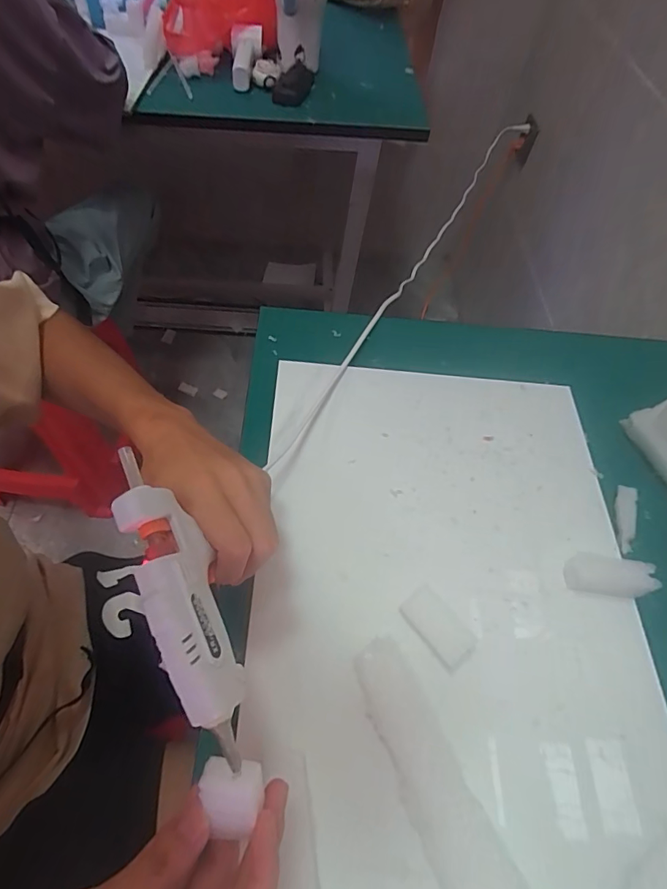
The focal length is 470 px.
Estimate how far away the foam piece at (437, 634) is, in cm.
34.7
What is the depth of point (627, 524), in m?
0.405
